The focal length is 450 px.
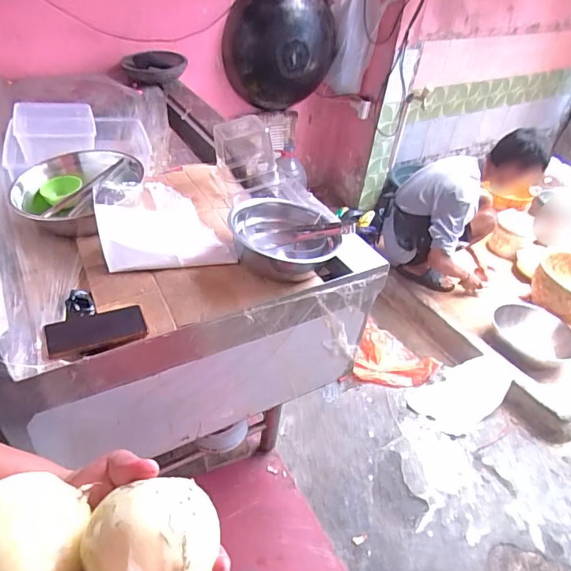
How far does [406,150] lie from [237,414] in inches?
84.72

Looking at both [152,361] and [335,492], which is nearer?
[152,361]

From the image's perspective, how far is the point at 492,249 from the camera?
2.40 m

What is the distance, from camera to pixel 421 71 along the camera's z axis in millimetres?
2299

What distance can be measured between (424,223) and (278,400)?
119.3 centimetres

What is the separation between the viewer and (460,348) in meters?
1.84

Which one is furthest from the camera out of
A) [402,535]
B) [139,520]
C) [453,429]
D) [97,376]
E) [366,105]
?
[366,105]

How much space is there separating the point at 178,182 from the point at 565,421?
1.56 metres

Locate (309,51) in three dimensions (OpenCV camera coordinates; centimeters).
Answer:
(10.4, -102.3, 196.5)

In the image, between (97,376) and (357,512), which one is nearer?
(97,376)

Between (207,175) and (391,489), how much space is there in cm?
113.3

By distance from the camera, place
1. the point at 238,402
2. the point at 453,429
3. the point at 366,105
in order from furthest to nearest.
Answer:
the point at 366,105, the point at 453,429, the point at 238,402

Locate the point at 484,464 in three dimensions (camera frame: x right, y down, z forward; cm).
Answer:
(67.9, 61.3, 155.9)

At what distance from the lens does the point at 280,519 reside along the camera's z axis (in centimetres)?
126.6

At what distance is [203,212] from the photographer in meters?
1.12

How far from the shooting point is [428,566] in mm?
1293

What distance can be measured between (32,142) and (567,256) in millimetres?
2246

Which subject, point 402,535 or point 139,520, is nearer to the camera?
point 139,520

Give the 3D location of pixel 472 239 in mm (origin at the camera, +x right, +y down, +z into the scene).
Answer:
(790, -196, 1925)

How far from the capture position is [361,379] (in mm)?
1756

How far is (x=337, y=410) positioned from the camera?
5.540 feet

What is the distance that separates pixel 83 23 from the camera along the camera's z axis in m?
1.65

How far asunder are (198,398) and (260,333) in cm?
19.5
